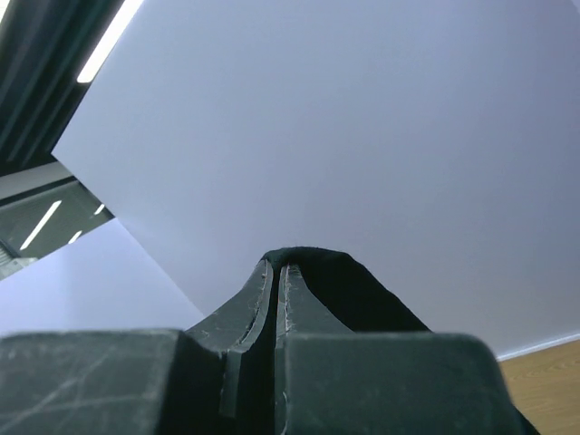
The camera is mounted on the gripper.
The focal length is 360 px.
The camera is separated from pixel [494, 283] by 82.8 cm.
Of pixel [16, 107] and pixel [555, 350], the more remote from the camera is pixel [16, 107].
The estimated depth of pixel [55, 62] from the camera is 240.3 cm.
